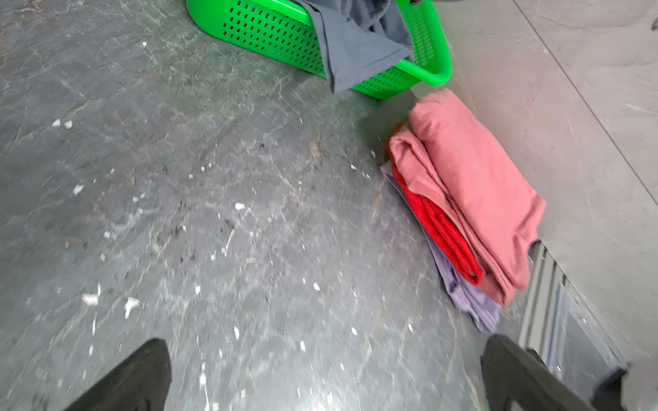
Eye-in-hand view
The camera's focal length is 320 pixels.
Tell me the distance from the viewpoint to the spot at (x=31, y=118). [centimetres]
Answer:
around 23.4 centimetres
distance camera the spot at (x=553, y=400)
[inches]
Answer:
around 2.8 inches
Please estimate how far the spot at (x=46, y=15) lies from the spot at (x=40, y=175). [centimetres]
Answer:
around 14.1 centimetres
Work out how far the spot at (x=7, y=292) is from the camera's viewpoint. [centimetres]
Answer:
around 20.1 centimetres
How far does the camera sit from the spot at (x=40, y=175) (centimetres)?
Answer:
around 22.7 centimetres
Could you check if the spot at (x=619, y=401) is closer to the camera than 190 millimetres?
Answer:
no
